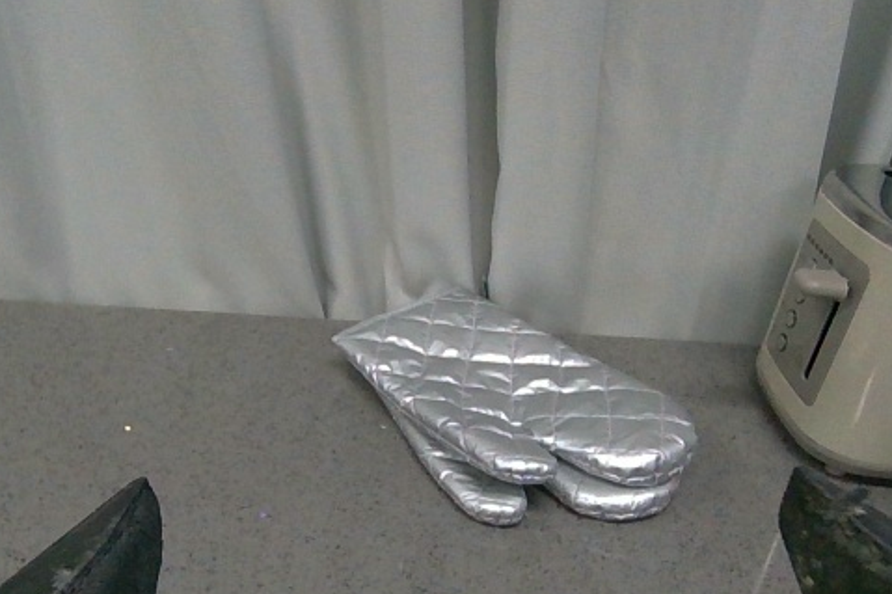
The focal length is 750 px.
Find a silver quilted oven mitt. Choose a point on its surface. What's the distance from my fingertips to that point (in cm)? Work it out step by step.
Where the fingertips would meet: pixel (467, 494), depth ≈ 10.2 cm
Silver quilted oven mitt: pixel (490, 386), depth ≈ 56.6 cm
Forward = object depth - fingertip depth = 56.6 - 10.2 = 46.4 cm
Right of the fingertips ≈ 6.4 cm
Down from the fingertips ≈ 0.2 cm
Total distance = sqrt(forward^2 + right^2 + down^2) = sqrt(46.4^2 + 6.4^2 + 0.2^2) = 46.8 cm
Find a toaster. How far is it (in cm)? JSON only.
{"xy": [874, 347], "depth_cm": 47.7}
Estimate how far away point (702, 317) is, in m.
0.674
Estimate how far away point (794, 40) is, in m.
0.536
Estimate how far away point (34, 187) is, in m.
0.655
